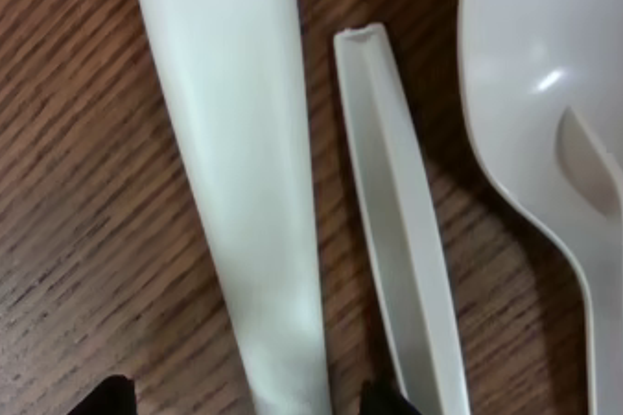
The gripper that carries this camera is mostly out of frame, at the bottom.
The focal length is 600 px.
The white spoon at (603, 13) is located 78 mm from the end effector's fingertips.
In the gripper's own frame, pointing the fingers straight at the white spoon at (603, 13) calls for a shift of 50 mm to the right and 59 mm up.
